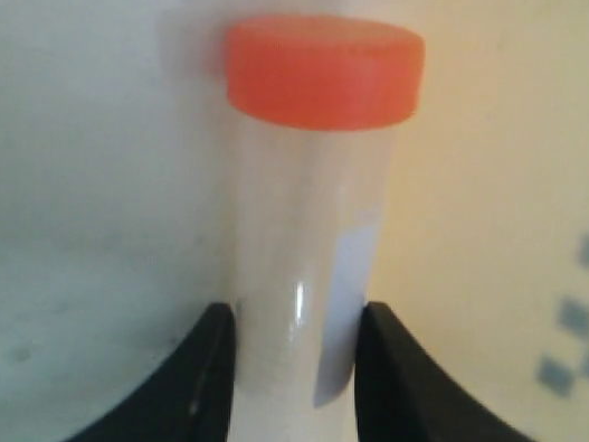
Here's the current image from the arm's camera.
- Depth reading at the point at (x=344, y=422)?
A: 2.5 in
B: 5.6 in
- B
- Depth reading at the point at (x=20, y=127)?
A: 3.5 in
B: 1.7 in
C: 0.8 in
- A
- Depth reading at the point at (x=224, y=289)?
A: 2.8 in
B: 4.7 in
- B
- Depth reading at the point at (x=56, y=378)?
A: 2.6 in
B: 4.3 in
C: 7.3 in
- B
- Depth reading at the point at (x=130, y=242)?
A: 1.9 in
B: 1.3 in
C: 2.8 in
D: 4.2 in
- D
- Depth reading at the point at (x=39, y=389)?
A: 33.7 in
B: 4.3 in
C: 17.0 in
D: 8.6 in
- B
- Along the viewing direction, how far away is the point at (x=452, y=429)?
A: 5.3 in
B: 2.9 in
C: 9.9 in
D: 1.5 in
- B
